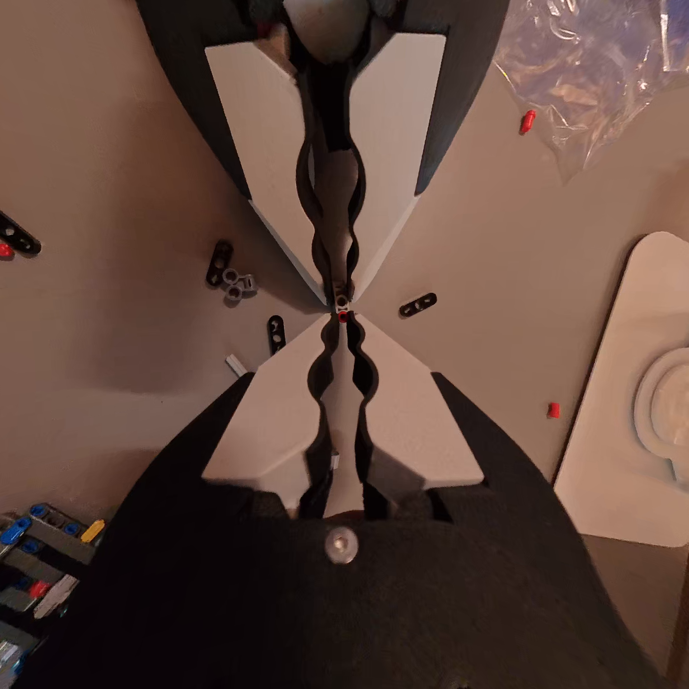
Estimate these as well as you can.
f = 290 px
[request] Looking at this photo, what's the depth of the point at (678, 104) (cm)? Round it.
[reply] about 20 centimetres
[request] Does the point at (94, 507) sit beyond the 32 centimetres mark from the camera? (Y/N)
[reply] N
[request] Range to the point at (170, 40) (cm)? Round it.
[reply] about 8 centimetres
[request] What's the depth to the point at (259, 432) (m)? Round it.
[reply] about 0.07 metres
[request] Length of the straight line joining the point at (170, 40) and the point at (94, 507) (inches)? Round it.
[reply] about 8 inches
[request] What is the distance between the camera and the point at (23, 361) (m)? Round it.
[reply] about 0.13 metres
